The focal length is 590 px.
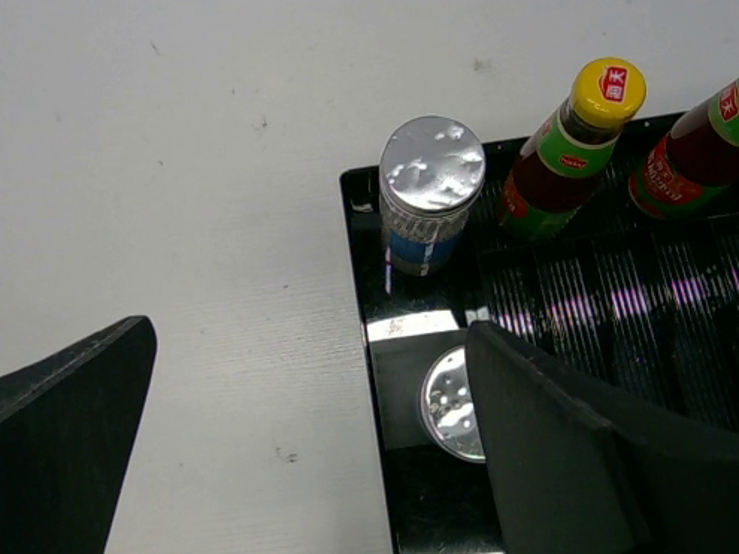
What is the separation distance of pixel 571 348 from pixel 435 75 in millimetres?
253

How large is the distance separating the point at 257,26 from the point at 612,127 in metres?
0.35

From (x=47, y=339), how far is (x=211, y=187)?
18.3cm

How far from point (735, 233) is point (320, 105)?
340mm

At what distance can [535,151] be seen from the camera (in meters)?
0.35

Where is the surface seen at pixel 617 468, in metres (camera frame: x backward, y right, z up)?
(-0.076, 0.031, -0.024)

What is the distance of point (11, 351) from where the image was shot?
456 millimetres

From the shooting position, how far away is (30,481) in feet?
0.29

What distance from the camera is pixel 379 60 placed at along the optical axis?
1.670 ft

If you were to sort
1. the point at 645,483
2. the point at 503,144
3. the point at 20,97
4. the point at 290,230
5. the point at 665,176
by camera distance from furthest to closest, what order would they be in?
the point at 20,97 → the point at 290,230 → the point at 503,144 → the point at 665,176 → the point at 645,483

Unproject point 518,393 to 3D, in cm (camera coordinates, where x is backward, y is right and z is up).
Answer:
(-11.3, 2.8, -2.2)

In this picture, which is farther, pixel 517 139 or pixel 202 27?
pixel 202 27

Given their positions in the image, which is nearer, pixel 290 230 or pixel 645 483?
pixel 645 483

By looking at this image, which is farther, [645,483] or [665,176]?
[665,176]

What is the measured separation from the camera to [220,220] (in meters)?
0.48

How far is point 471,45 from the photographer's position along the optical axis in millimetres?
509

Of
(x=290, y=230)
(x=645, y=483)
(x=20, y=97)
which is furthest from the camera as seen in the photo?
(x=20, y=97)

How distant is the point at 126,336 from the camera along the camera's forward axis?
0.420 ft

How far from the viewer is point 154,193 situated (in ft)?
1.59

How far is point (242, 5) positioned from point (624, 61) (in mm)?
373

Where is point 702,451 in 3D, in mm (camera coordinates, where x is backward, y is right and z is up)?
(-67, 37, -19)

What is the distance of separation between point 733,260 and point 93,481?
0.47m

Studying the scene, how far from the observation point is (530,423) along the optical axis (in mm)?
107
